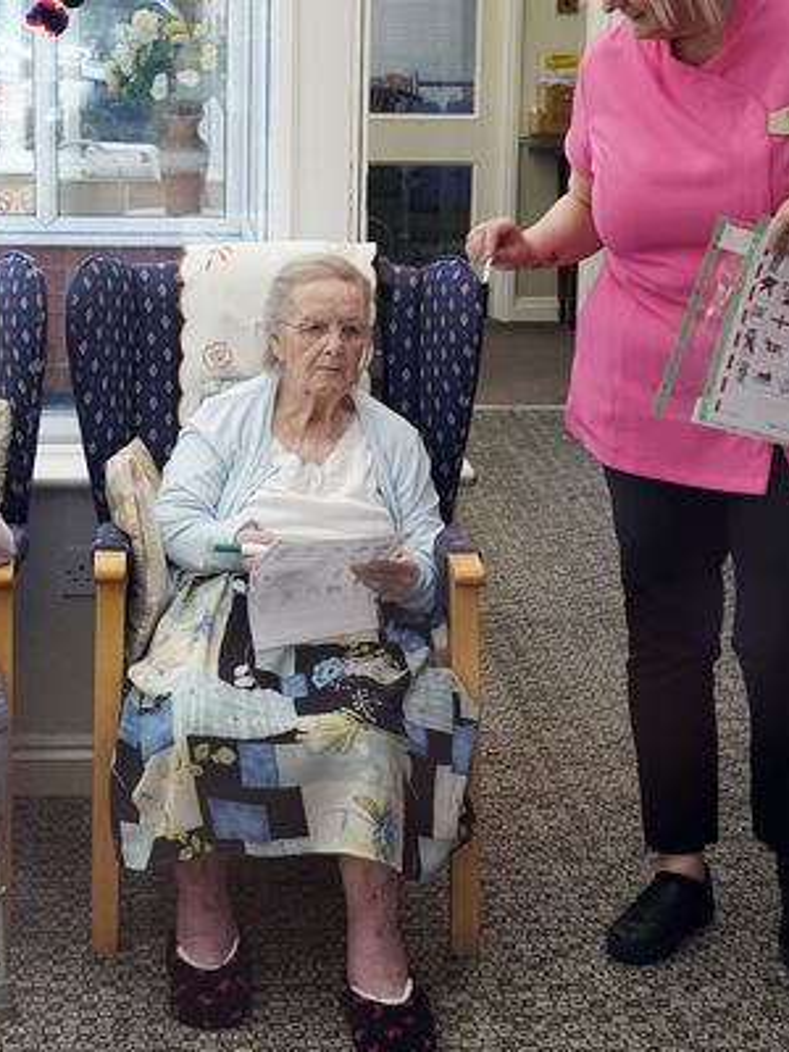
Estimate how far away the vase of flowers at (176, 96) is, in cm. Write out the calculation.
Edges: (170, 0), (170, 216)
True size ≈ 37.2 cm
Size in the image = 216 − 0 = 216 px
Focal length ≈ 2020 px
Distance from the camera = focal length × true size / size in the image = 2020 × 37.2 / 216 = 347.9 cm
